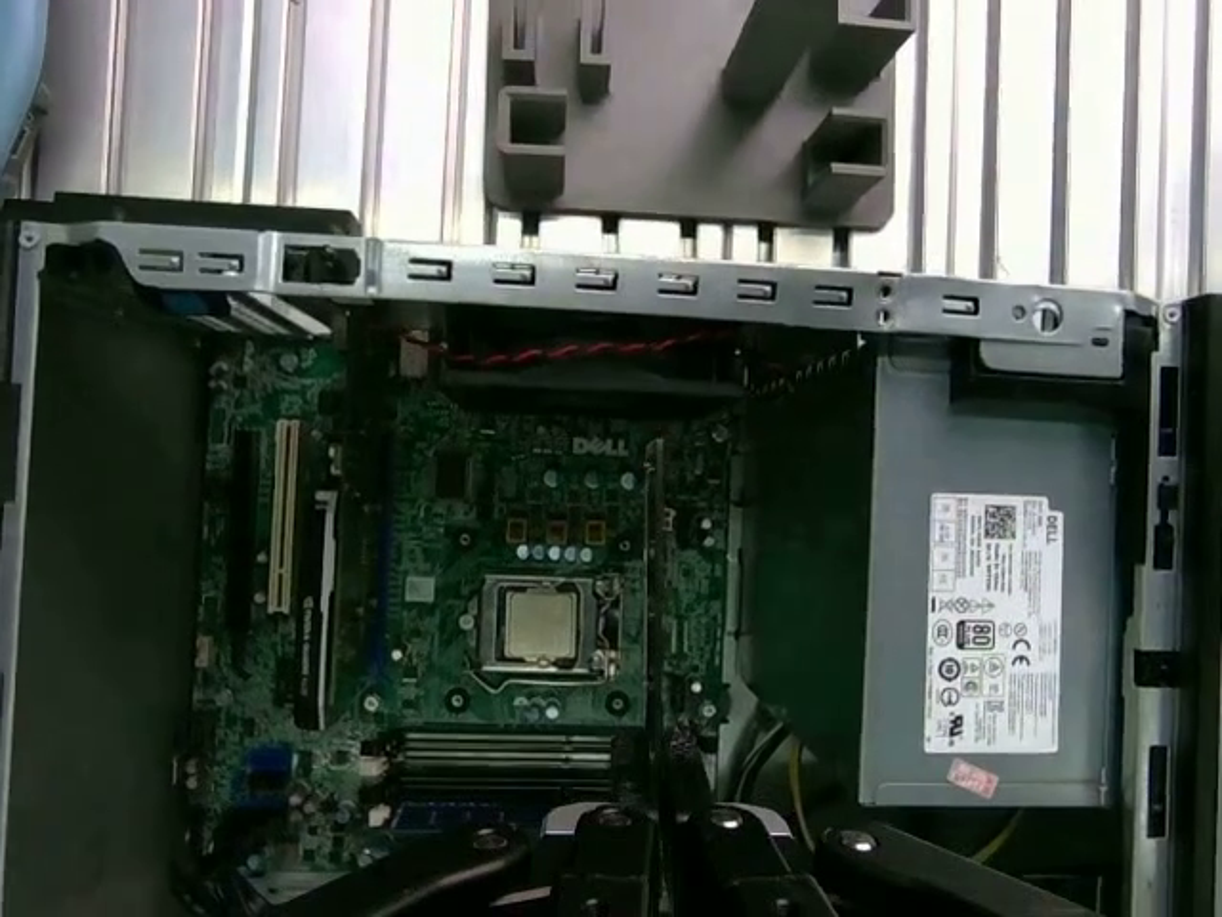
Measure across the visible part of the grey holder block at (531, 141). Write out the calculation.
Real span ~ 5.2 cm
Edge pixels: (531, 88), (531, 201)
Span in the image = 201 - 88 = 113 px
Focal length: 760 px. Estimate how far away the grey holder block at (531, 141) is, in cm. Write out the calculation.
Distance = focal length * real span / span in the image = 760 * 5.2 / 113 = 35.0 cm
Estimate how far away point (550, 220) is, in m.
0.373
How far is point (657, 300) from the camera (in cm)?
20.6
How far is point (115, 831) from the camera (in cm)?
28.7
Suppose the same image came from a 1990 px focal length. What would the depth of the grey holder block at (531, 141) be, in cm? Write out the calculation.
Distance = focal length * real span / span in the image = 1990 * 5.2 / 113 = 91.6 cm
